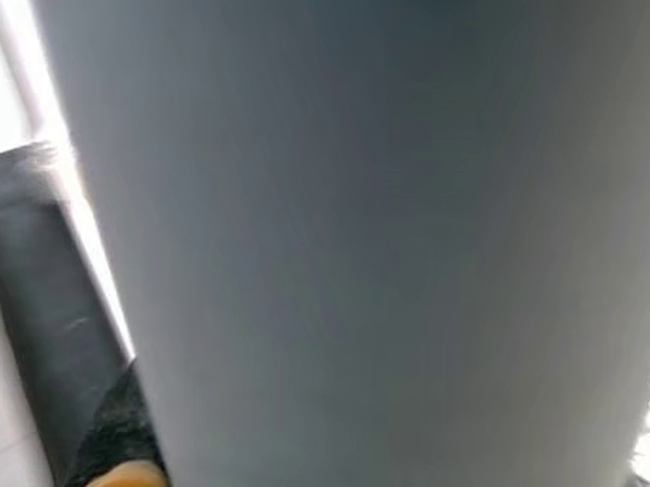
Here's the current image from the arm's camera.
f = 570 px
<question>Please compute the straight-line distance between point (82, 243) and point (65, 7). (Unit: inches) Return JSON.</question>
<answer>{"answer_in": 15.2}</answer>
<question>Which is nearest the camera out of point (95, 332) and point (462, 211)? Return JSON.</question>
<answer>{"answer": "point (462, 211)"}</answer>
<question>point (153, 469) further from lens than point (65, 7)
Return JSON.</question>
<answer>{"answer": true}</answer>
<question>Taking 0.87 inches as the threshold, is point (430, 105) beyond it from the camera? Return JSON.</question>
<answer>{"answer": true}</answer>
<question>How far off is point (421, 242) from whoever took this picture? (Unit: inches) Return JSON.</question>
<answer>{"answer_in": 1.8}</answer>
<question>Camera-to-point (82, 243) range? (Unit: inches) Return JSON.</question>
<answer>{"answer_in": 15.8}</answer>
